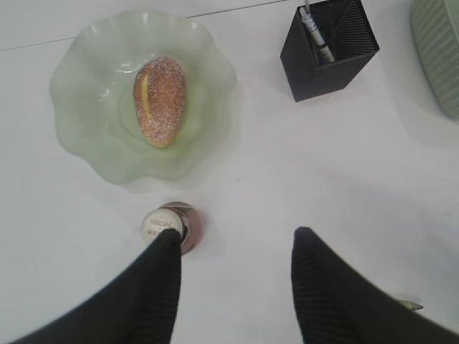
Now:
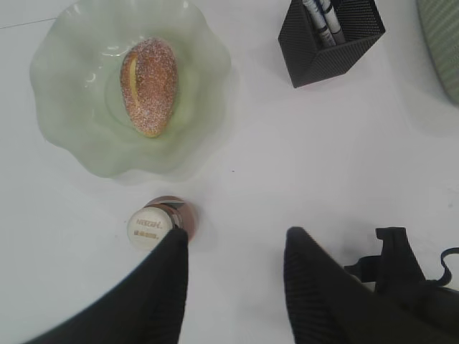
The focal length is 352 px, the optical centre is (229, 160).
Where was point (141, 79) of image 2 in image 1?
[153, 93]
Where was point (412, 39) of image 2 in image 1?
[407, 56]
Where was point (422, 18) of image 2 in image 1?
[415, 37]
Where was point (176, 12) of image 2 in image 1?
[186, 32]
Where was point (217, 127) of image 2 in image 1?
[223, 138]
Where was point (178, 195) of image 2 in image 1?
[187, 201]
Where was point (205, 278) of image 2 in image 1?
[211, 282]
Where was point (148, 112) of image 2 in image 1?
[158, 123]
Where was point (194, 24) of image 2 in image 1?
[202, 42]
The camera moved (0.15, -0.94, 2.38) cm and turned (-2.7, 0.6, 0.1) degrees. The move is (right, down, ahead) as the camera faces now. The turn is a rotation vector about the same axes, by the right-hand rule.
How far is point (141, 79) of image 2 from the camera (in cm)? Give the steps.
Match in image 1: (153, 93)
Lens distortion: small
Corrected for the turn = (153, 93) rotated by (2.7, -0.6, -0.1) degrees = (148, 76)
Shift in x = 148 − 141 = 7 px, too small to triangulate
Depth by eye ≈ 38.1 cm
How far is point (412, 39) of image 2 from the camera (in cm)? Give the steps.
Match in image 1: (407, 56)
Lens distortion: small
Corrected for the turn = (407, 56) rotated by (2.7, -0.6, -0.1) degrees = (405, 38)
Shift in x = 405 − 412 = -7 px, too small to triangulate
Depth by eye ≈ 47.0 cm
